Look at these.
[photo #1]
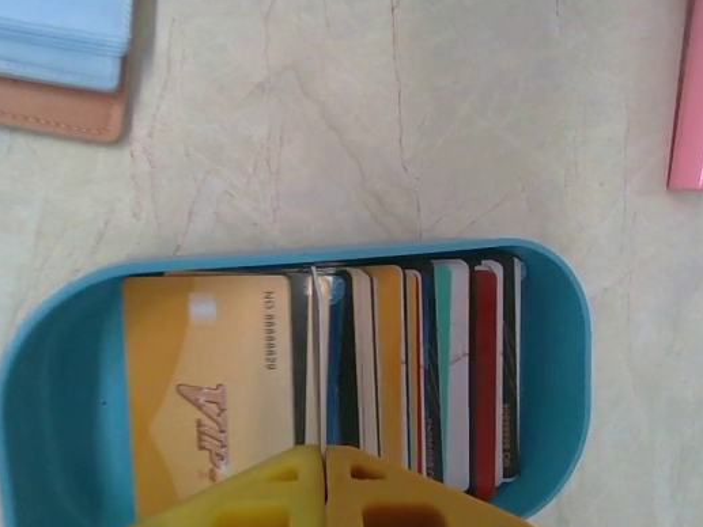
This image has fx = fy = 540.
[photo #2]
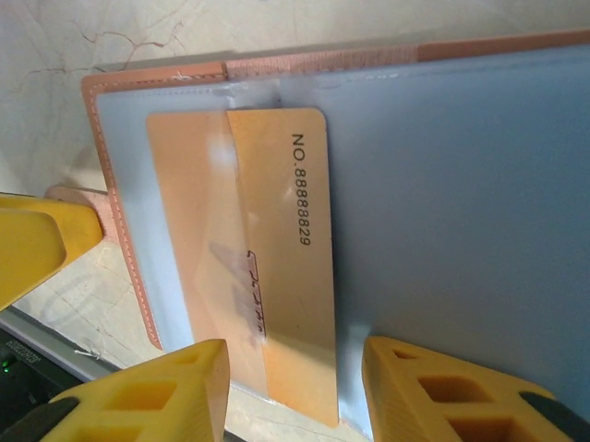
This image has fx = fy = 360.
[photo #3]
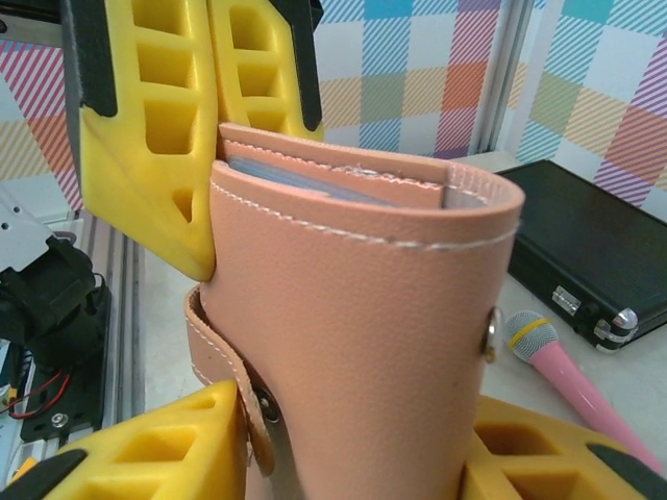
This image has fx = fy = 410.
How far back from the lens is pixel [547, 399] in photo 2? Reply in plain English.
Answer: Pixel [547, 399] in photo 2 lies at roughly 6.2 cm from the camera.
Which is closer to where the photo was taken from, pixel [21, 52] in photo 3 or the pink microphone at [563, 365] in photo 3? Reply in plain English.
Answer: Between pixel [21, 52] in photo 3 and the pink microphone at [563, 365] in photo 3, the one that comes first in depth is the pink microphone at [563, 365] in photo 3.
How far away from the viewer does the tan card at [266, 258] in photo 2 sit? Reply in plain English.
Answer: The depth of the tan card at [266, 258] in photo 2 is 9.2 cm.
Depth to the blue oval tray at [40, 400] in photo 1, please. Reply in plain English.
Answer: From where the picture was taken, the blue oval tray at [40, 400] in photo 1 is about 14.6 cm away.
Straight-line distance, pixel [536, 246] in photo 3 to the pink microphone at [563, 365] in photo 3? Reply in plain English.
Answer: Going straight from pixel [536, 246] in photo 3 to the pink microphone at [563, 365] in photo 3 covers 15.7 cm.
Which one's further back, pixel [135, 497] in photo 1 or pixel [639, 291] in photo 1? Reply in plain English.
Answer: Between pixel [135, 497] in photo 1 and pixel [639, 291] in photo 1, the more distant from the lens is pixel [639, 291] in photo 1.
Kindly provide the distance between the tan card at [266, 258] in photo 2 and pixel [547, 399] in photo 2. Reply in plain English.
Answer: A string stretched from the tan card at [266, 258] in photo 2 to pixel [547, 399] in photo 2 would measure 6.2 cm.
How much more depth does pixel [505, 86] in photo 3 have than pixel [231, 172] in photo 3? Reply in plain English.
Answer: Taking pixel [231, 172] in photo 3 as the reference, pixel [505, 86] in photo 3 is farther away by 73.0 cm.
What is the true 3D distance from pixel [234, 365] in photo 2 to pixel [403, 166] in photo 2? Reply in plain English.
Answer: The vector from pixel [234, 365] in photo 2 to pixel [403, 166] in photo 2 has a length of 8.6 cm.
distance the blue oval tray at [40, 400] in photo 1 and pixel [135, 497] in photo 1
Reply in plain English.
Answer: Going straight from the blue oval tray at [40, 400] in photo 1 to pixel [135, 497] in photo 1 covers 4.5 cm.
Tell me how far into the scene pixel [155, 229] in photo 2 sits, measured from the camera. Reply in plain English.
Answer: The camera sees pixel [155, 229] in photo 2 at a depth of 11.5 cm.
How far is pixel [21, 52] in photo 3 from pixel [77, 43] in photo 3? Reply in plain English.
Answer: In the real scene, pixel [21, 52] in photo 3 and pixel [77, 43] in photo 3 are separated by 62.8 cm, point to point.
